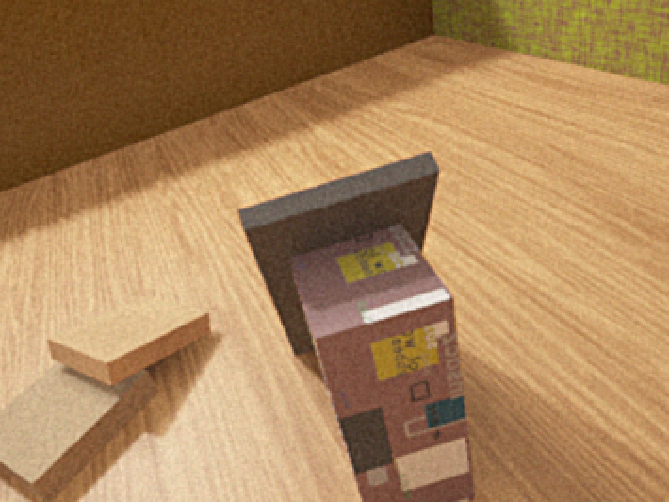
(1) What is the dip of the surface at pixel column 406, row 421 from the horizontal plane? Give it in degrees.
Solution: approx. 90°
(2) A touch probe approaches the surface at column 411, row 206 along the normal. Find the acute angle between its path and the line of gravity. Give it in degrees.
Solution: approx. 58°
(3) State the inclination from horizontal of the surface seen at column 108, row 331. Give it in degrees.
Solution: approx. 18°
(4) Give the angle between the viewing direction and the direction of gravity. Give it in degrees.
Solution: approx. 58°
